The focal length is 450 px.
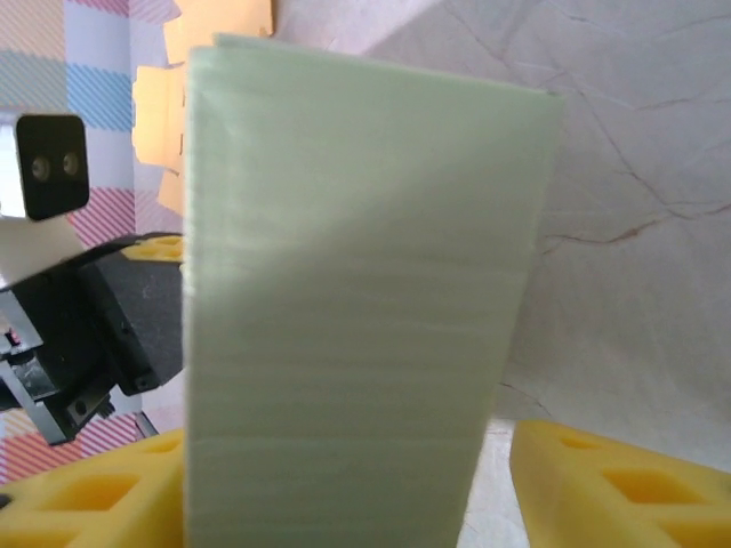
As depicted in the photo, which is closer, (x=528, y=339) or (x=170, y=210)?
(x=528, y=339)

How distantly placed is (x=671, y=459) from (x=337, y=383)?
5.5 cm

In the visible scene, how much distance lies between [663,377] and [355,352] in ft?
0.296

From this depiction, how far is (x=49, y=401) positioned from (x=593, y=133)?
0.209 meters

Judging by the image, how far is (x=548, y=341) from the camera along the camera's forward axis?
0.437 feet

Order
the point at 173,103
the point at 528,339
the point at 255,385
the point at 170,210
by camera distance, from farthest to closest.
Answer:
the point at 170,210, the point at 173,103, the point at 528,339, the point at 255,385

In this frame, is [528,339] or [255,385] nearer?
[255,385]

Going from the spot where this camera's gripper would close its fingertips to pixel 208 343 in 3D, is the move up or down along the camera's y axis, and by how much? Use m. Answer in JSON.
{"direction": "up", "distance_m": 0.026}

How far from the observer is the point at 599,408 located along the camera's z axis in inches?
4.79

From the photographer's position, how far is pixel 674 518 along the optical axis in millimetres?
57

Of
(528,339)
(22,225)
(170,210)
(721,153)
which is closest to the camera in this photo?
(721,153)

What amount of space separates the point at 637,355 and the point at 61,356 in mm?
196

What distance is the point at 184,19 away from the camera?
1.308 ft

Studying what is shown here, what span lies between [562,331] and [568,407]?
0.022 metres

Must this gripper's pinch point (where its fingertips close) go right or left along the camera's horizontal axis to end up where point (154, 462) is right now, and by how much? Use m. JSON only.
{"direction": "left", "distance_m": 0.035}

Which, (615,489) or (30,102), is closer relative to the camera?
(615,489)

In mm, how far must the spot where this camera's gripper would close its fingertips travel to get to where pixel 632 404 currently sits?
72

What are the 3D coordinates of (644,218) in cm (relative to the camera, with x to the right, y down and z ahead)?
(7.1, -1.4, 11.1)

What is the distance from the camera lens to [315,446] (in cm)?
6.4

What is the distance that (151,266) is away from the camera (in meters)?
0.178

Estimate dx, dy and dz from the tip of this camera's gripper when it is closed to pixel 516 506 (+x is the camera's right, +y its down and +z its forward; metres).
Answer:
(0.049, 0.039, 0.051)

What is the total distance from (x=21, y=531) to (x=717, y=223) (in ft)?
0.453

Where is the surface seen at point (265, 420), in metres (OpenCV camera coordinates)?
(-0.013, 0.020, 0.062)

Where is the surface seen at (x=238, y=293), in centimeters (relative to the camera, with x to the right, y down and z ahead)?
(-1.5, 0.2, 5.7)

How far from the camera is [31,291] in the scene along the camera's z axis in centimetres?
16.5

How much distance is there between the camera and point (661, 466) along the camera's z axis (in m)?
0.069

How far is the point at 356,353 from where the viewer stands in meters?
0.061
